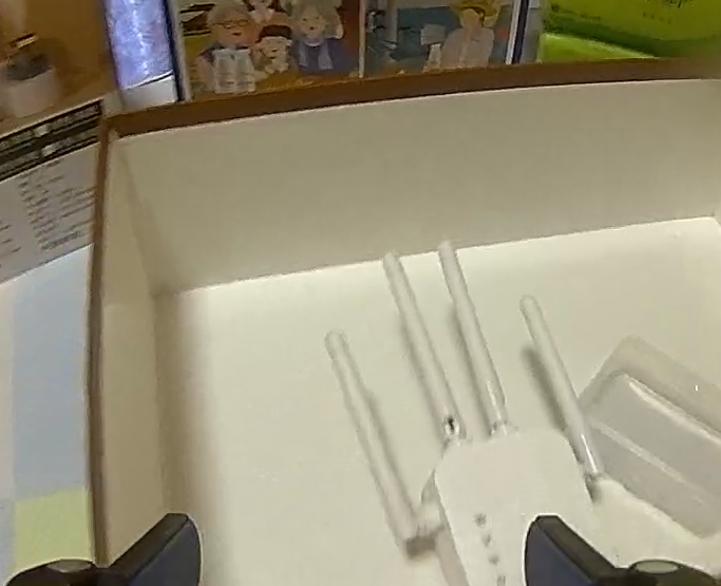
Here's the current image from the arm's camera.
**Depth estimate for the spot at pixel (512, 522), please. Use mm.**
Approximately 277 mm

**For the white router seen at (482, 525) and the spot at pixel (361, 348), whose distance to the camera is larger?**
The spot at pixel (361, 348)

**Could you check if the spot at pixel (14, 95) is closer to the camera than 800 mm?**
Yes

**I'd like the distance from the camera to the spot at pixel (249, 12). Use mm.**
Approximately 446 mm

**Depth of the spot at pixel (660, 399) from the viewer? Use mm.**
Approximately 367 mm

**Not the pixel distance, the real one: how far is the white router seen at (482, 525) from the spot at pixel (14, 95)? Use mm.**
Approximately 288 mm

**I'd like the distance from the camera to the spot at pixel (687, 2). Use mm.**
Approximately 396 mm

